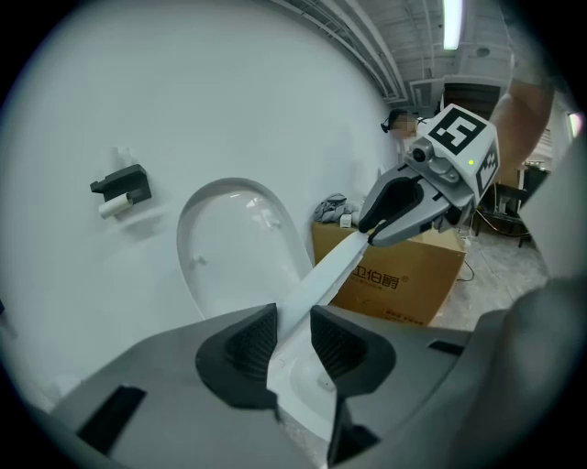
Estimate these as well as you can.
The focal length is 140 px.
Question: Tell me the distance from the camera to the spot at (373,176). Roughly is fine.
Answer: 1.57 metres

Question: Which of the spot at (311,248) and the spot at (390,332) is the camera farther from?
Answer: The spot at (311,248)

Question: which is deeper the spot at (412,234) or the spot at (270,286)
Answer: The spot at (270,286)

Question: I need the actual distance from the spot at (199,170) to the spot at (270,286), not the on-screen one. Roughly is fine.
Answer: 0.51 metres

